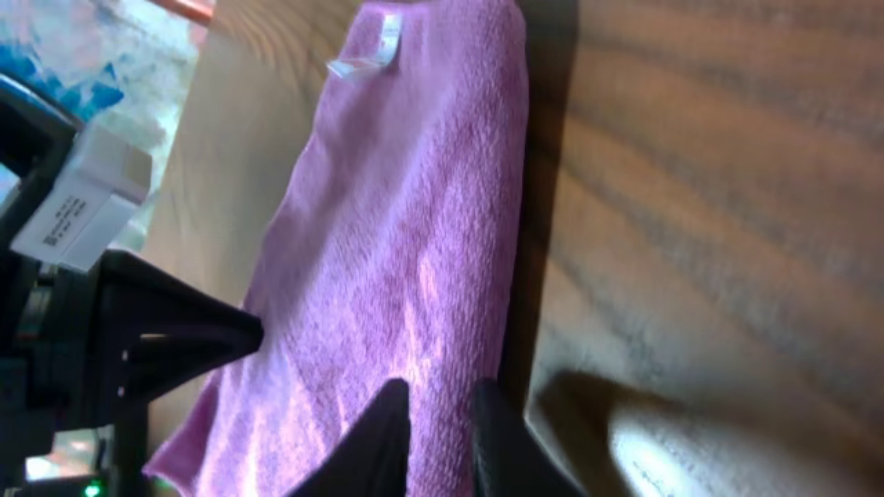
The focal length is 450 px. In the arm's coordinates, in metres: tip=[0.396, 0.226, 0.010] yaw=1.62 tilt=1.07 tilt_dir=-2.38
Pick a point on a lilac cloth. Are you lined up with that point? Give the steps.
Lilac cloth: pixel (379, 294)
Where the gripper would land, going straight down: (467, 409)
Error right in the image ≈ -0.040 m
Error up in the image ≈ 0.032 m
Image right, in the arm's axes = (cos(yaw), sin(yaw)) = (cos(1.62), sin(1.62)) = (-0.049, 0.999)
Image up, in the arm's axes = (-sin(yaw), cos(yaw)) = (-0.999, -0.049)
Move = error right * image right + error up * image up = -0.040 * (-0.049, 0.999) + 0.032 * (-0.999, -0.049) = (-0.030, -0.042) m
Goal = tip + move = (0.396, 0.226) + (-0.030, -0.042) = (0.366, 0.184) m
Length of the move = sqrt((-0.030)^2 + (-0.042)^2) = 0.052 m
Lined up (within 0.02 m)? 0.052 >= 0.02, so no
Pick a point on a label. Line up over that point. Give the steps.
Label: pixel (361, 66)
Where the gripper would land, going straight down: (467, 409)
Error right in the image ≈ -0.064 m
Error up in the image ≈ 0.130 m
Image right, in the arm's axes = (cos(yaw), sin(yaw)) = (cos(1.62), sin(1.62)) = (-0.049, 0.999)
Image up, in the arm's axes = (-sin(yaw), cos(yaw)) = (-0.999, -0.049)
Move = error right * image right + error up * image up = -0.064 * (-0.049, 0.999) + 0.130 * (-0.999, -0.049) = (-0.127, -0.070) m
Goal = tip + move = (0.396, 0.226) + (-0.127, -0.070) = (0.269, 0.156) m
Length of the move = sqrt((-0.127)^2 + (-0.070)^2) = 0.145 m
Lined up before the move (within 0.02 m)? 0.145 >= 0.02, so no
